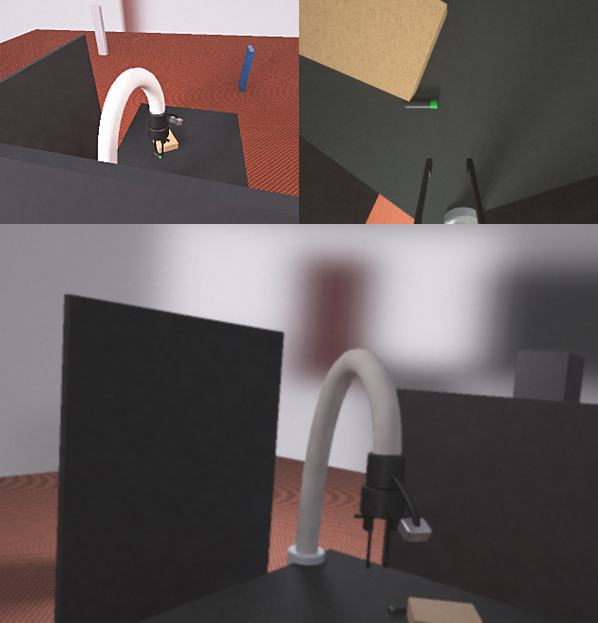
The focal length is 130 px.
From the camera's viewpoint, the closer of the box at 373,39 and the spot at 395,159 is the box at 373,39.
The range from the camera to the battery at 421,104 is 17.6 centimeters.
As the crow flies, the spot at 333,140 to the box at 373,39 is 19.0 centimeters.
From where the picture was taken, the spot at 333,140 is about 21.5 centimeters away.
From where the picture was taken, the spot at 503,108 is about 19.1 centimeters away.
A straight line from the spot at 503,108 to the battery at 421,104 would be 11.8 centimeters long.
